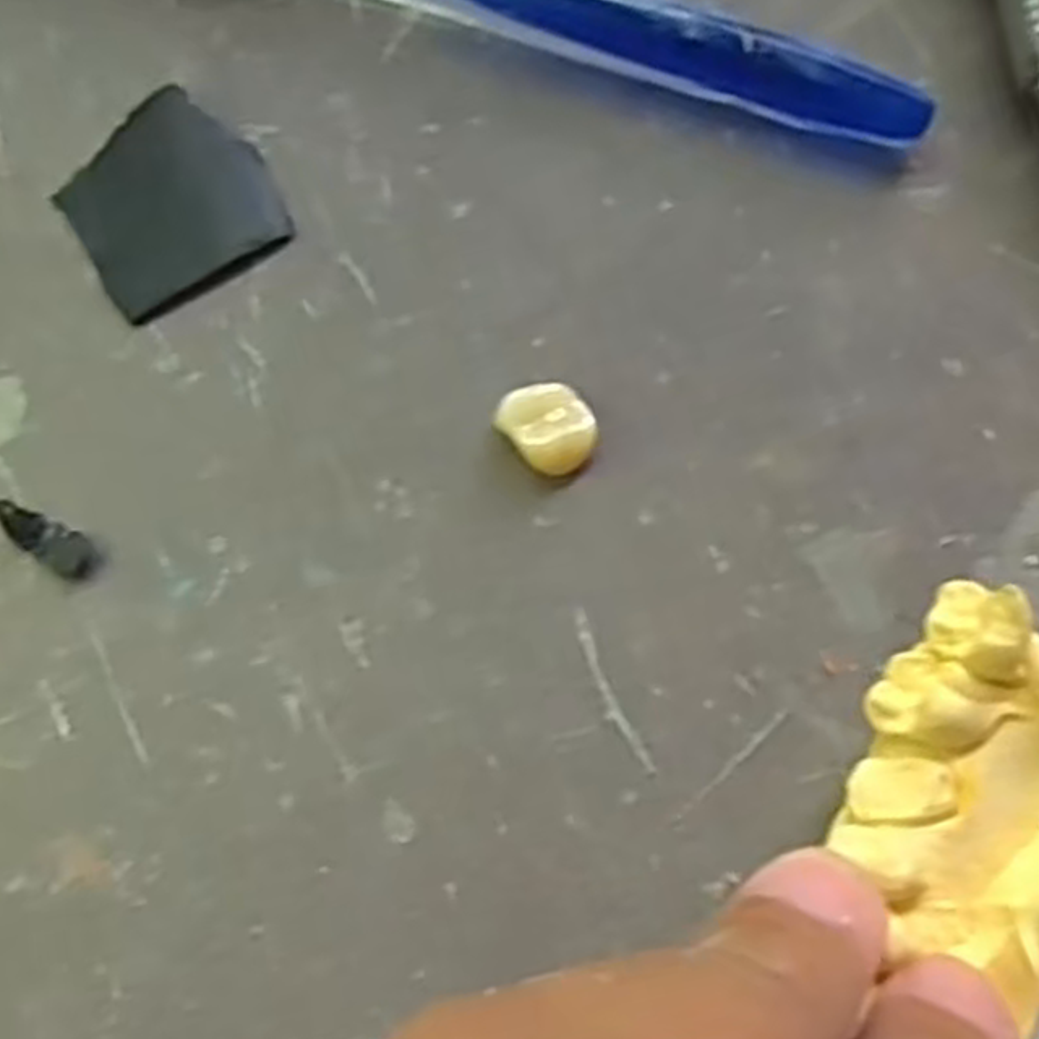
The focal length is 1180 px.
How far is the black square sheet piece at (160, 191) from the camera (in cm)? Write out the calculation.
Edges: (82, 249), (256, 147)
Real size ≈ 2.8 cm
Size in pixels = √((256 − 82)² + (249 − 147)²) = 202 px
Distance = focal length × real size ÷ size in pixels = 1180 × 2.8 ÷ 202 = 16.4 cm
